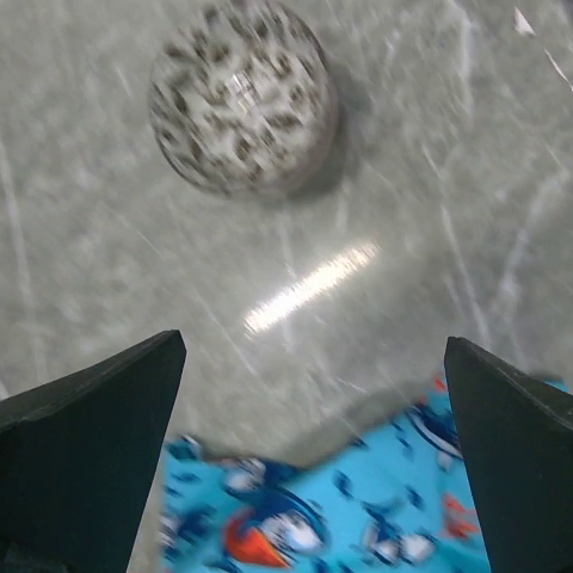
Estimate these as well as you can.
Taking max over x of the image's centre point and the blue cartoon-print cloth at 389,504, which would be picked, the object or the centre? the object
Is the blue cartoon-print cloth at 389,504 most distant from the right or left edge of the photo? left
